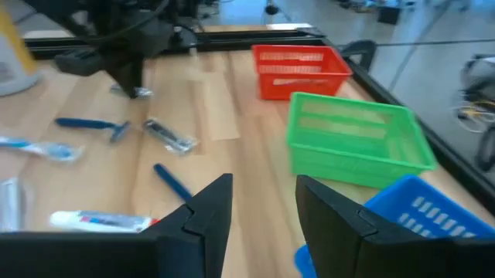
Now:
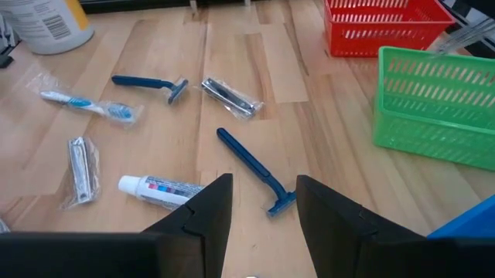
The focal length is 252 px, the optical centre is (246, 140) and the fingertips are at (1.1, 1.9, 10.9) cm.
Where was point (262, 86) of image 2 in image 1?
[200, 126]
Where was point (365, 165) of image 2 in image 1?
[284, 191]
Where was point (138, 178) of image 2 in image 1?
[72, 213]
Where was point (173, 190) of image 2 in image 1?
[106, 222]
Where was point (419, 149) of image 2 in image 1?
[329, 175]
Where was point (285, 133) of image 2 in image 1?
[216, 166]
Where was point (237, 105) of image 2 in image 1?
[175, 143]
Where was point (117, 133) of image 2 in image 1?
[54, 172]
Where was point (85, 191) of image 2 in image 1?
[12, 229]
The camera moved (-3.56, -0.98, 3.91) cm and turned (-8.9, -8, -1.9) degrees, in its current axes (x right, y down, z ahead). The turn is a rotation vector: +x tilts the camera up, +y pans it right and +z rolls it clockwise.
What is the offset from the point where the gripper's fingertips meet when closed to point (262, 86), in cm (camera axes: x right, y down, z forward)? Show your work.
Match in image 1: (200, 126)
Lens distortion: small
Without the rotation = (200, 126) rotated by (8.9, 8, 1.9) degrees = (236, 86)
Shift in x = 236 − 262 = -26 px
Pixels from centre = 236 − 246 = -10 px
Depth = (focal length × move right − pixels from centre × move ahead) / shift = (252 × (-3.56) − (-10) × 3.91) / (-26) = (-897.12 − (-39.1)) / (-26) = -858.02 / (-26) = 33.0 cm
Right of the camera = (x − centre x) × depth / focal length = (262 − 246) × 33.0 / 252 = 2.1 cm
Down from the camera = (y − centre y) × depth / focal length = (86 − 140) × 33.0 / 252 = -7.1 cm
From the fingertips = (right, down, depth) − fingertips = (2.1, -7.1, 33.0) − (1.1, 1.9, 10.9) = (1.0, -9.0, 22.1) cm
Would the fingertips close on that exact spot? no
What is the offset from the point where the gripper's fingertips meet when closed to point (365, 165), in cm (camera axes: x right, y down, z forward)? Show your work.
Match in image 1: (284, 191)
Lens distortion: small
Without the rotation = (284, 191) rotated by (8.9, 8, 1.9) degrees = (319, 154)
Shift in x = 319 − 365 = -46 px
Pixels from centre = 319 − 246 = 73 px
Depth = (focal length × move right − pixels from centre × move ahead) / shift = (252 × (-3.56) − 73 × 3.91) / (-46) = (-897.12 − 285.43) / (-46) = -1182.55 / (-46) = 25.7 cm
Right of the camera = (x − centre x) × depth / focal length = (365 − 246) × 25.7 / 252 = 12.1 cm
Down from the camera = (y − centre y) × depth / focal length = (165 − 140) × 25.7 / 252 = 2.5 cm
From the fingertips = (right, down, depth) − fingertips = (12.1, 2.5, 25.7) − (1.1, 1.9, 10.9) = (11.0, 0.6, 14.8) cm
Would the fingertips close on that exact spot? no
